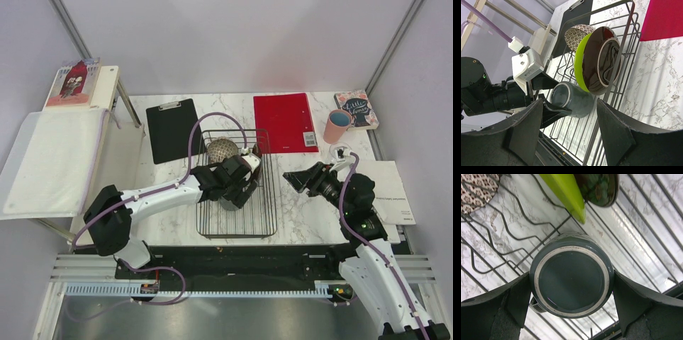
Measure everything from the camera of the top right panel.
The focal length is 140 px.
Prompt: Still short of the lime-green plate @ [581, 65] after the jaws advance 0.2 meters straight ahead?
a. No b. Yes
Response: a.

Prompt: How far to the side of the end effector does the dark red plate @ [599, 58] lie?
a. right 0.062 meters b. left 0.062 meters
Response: a.

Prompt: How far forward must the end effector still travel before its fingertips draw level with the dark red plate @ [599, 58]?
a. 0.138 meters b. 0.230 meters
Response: a.

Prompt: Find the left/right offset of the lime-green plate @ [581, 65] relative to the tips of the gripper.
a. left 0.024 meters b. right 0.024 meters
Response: b.

